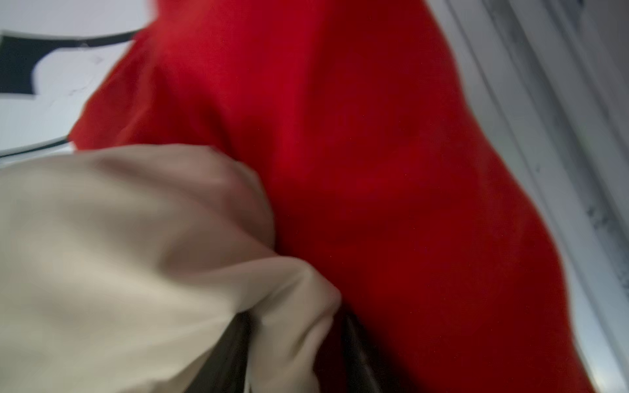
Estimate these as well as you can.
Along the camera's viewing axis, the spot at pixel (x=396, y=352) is 9 centimeters out.
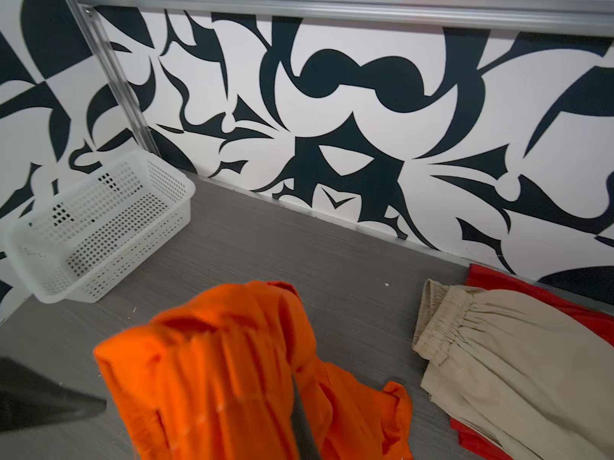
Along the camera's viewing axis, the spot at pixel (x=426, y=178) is 53 centimeters out.
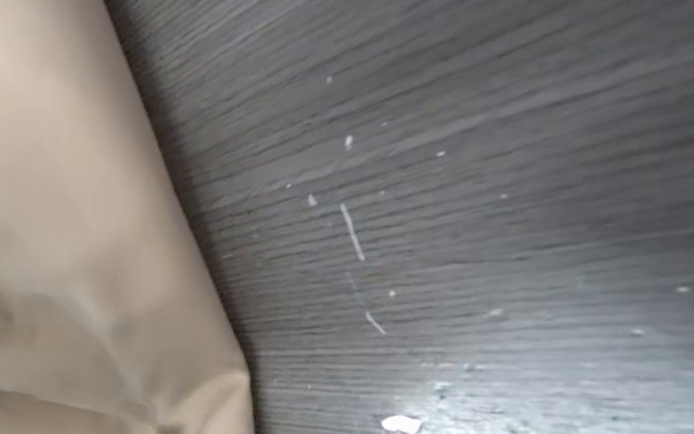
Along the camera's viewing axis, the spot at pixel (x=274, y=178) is 18 centimeters out.
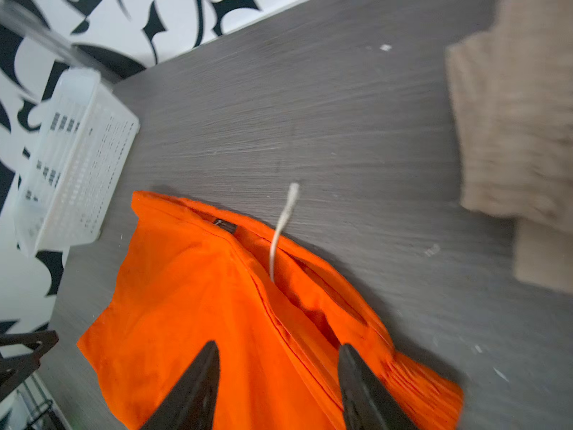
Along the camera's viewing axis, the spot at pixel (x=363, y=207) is 25 centimeters out.
